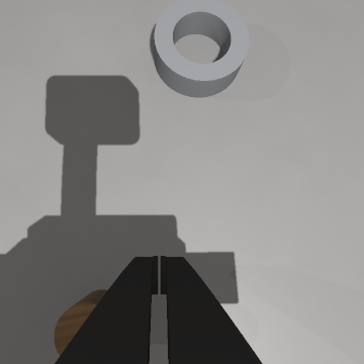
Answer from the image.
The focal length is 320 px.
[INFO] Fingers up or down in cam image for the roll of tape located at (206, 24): up
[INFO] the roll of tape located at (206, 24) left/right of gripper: right
